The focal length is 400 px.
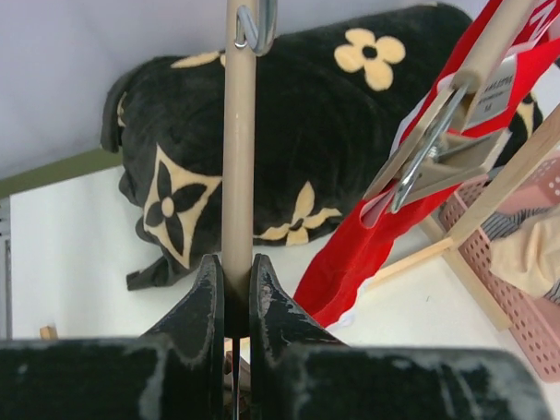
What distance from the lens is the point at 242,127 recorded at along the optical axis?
12.6cm

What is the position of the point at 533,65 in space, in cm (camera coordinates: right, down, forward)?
(14.5, -8.3, 24.1)

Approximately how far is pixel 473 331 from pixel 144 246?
50.6 centimetres

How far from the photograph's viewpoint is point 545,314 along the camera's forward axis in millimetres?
601

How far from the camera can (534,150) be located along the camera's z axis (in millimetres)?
427

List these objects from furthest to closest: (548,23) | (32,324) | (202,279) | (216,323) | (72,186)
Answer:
(72,186)
(32,324)
(548,23)
(202,279)
(216,323)

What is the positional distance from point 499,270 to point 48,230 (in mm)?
687

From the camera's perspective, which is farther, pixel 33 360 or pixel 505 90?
pixel 505 90

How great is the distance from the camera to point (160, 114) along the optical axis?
1.742 ft

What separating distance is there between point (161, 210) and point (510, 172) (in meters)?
0.414

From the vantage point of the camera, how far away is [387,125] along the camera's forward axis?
0.541 metres

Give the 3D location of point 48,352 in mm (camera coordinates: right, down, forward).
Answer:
(-21, 13, 34)

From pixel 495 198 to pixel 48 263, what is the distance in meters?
0.644

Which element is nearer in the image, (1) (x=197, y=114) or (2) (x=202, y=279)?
(2) (x=202, y=279)

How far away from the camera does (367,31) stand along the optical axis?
1.908ft

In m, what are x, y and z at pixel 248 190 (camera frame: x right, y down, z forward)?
(-0.010, -0.006, 0.129)

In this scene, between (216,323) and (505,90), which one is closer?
(216,323)

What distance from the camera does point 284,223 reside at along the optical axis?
57.9 cm

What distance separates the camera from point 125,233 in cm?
63.6

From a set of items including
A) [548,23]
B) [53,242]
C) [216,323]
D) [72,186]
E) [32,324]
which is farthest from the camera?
[72,186]

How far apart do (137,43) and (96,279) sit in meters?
0.365

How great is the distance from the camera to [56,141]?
67.8 cm

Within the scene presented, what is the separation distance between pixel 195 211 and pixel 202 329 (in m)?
0.429
